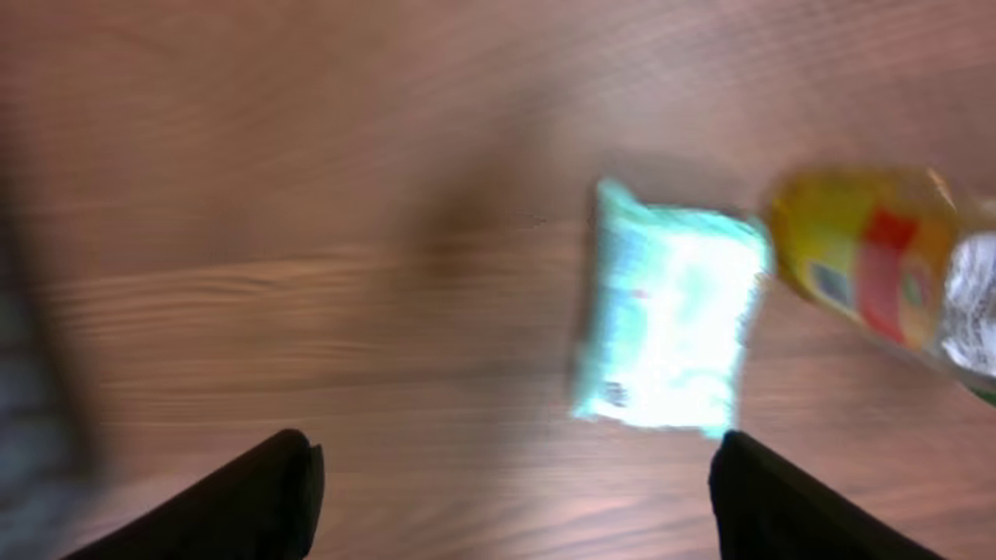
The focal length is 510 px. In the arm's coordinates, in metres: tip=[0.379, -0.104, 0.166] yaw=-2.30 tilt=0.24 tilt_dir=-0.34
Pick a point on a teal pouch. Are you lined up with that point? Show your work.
Teal pouch: at (682, 255)
Spot straight below the gripper: (529, 269)
Gap right in the image ≈ 0.068 m
Gap up in the image ≈ 0.015 m
Image right, in the arm's axes = (cos(yaw), sin(yaw)) = (cos(-2.30), sin(-2.30)) = (-0.666, -0.746)
Image up, in the arm's axes = (-sin(yaw), cos(yaw)) = (0.746, -0.666)
Move = gap right × image right + gap up × image up = 0.068 × (-0.666, -0.746) + 0.015 × (0.746, -0.666) = (-0.034, -0.061) m
Target = tip + move = (0.379, -0.104) + (-0.034, -0.061) = (0.345, -0.165) m
Length of the move = √((-0.034)² + (-0.061)²) = 0.070 m
Lined up (within 0.02 m)? 0.070 ≥ 0.02, so no
